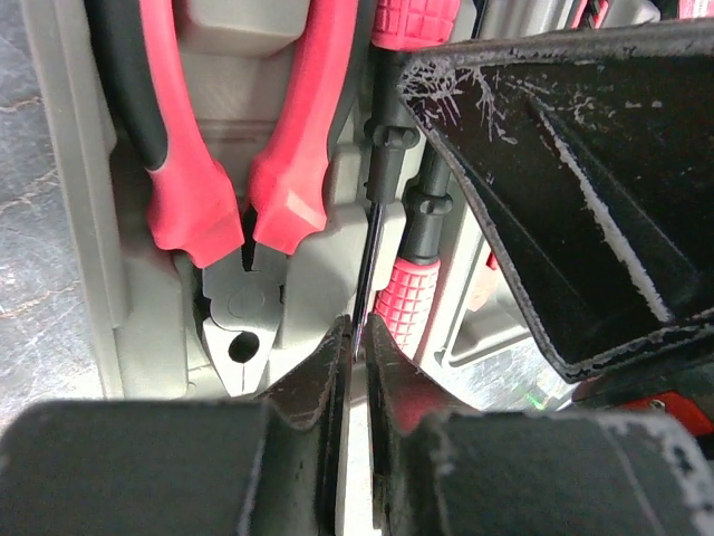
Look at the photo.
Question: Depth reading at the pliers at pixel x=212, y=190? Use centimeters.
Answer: 9.6

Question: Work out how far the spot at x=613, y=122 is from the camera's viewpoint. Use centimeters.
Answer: 7.6

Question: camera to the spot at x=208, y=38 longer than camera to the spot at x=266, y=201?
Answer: No

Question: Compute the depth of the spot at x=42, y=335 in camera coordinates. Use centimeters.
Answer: 11.7

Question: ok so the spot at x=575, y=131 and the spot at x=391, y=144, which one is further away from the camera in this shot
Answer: spot at x=391, y=144

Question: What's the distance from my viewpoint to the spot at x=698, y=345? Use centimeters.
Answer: 6.6

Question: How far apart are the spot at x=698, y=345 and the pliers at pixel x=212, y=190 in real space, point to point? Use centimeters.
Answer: 9.4

